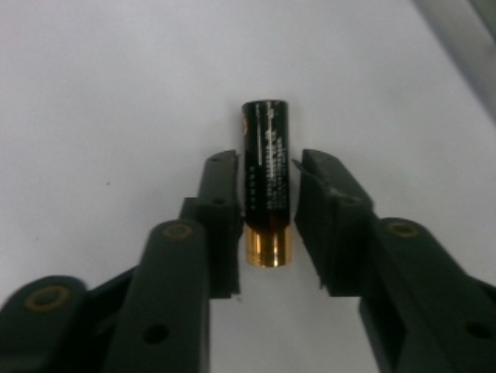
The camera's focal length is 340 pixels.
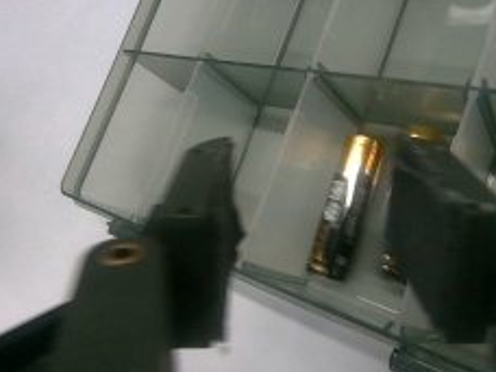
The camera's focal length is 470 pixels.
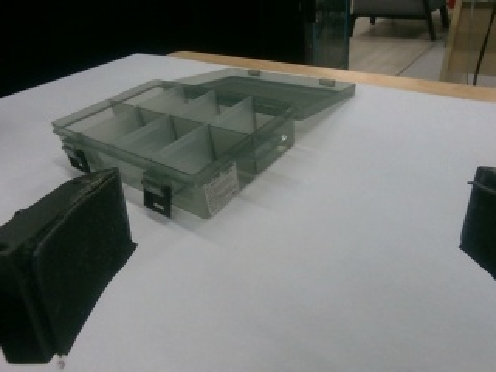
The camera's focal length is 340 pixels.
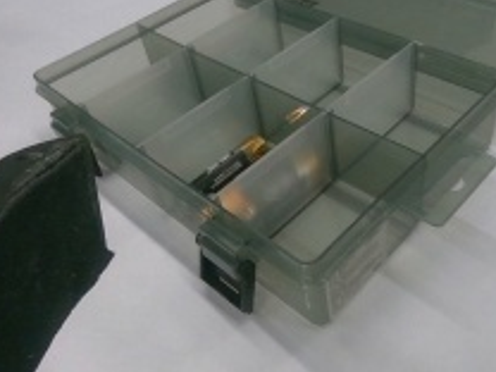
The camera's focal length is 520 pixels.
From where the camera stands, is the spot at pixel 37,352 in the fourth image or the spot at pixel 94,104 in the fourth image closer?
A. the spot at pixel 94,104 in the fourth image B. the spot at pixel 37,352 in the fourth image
B
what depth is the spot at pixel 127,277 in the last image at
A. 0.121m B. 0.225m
B
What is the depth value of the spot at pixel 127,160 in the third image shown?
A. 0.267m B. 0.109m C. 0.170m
A
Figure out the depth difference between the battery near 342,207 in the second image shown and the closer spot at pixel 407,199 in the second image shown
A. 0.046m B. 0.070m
B
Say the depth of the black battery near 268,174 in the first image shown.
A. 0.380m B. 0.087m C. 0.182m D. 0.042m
B
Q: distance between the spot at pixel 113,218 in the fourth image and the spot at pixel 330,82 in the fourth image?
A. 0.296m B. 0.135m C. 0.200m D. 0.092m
B
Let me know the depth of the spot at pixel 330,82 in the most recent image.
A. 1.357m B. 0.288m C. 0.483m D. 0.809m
B
